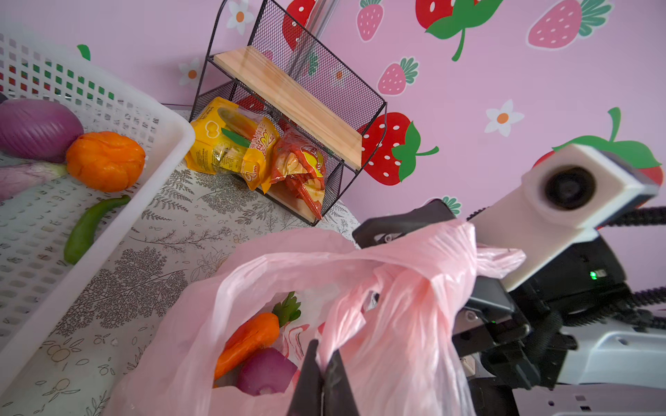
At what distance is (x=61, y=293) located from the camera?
0.523ft

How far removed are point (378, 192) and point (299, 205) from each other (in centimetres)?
25.6

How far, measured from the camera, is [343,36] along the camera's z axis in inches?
23.20

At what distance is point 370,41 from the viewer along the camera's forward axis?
0.559 meters

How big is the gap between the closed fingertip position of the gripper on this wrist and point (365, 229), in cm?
6.2

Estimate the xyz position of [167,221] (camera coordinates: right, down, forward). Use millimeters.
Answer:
(-227, 4, 339)

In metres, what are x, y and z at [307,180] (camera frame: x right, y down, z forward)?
(-0.029, -0.064, 0.429)

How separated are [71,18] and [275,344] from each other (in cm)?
50.4

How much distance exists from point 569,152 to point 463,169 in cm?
45.9

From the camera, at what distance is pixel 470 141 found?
1.664 ft

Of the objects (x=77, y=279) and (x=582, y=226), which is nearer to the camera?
(x=582, y=226)

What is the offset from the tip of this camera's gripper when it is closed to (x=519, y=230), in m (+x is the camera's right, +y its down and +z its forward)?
(0.119, -0.044, 0.046)

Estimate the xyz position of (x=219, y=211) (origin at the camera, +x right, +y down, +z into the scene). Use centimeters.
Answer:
(-17.8, -1.0, 39.9)

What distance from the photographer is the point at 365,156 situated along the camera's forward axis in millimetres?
644

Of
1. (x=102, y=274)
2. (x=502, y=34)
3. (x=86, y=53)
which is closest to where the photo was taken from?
(x=102, y=274)

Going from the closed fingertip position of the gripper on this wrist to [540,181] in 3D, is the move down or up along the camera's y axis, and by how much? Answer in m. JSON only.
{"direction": "up", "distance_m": 0.070}

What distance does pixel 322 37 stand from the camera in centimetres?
61.9

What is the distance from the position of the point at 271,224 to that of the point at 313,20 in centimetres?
51.2

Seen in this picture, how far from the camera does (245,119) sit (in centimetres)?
42.7

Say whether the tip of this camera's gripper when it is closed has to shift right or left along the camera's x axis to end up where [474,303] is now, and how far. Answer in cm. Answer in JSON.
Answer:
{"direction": "right", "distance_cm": 8.1}

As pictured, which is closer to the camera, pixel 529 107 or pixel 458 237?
pixel 458 237

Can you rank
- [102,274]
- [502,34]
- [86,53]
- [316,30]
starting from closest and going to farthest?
[102,274] < [86,53] < [502,34] < [316,30]

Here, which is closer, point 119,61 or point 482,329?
point 482,329

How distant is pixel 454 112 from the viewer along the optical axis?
0.509 metres

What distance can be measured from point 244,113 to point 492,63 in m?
0.488

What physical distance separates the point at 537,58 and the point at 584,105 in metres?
0.110

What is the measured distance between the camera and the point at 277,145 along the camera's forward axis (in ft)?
1.456
